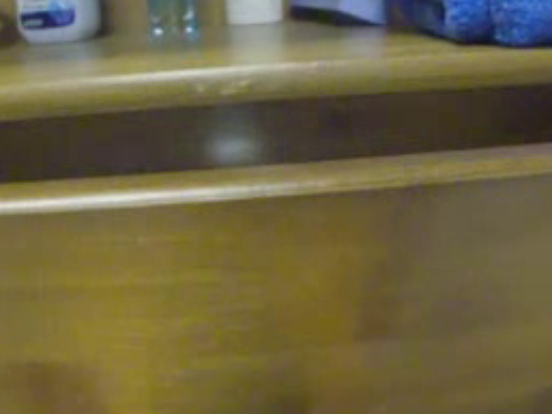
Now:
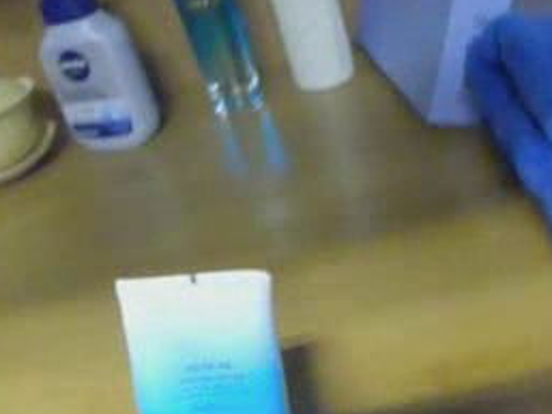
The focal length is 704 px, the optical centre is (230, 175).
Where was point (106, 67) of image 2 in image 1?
out of view
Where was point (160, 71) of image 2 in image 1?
out of view
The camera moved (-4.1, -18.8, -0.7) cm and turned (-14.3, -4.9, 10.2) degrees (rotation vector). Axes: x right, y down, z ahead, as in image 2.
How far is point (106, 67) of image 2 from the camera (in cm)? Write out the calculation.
Match in image 1: out of view, so can't triangulate
Estimated depth ≈ 43.3 cm
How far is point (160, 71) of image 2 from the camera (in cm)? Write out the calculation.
Match in image 1: out of view, so can't triangulate
Estimated depth ≈ 53.1 cm
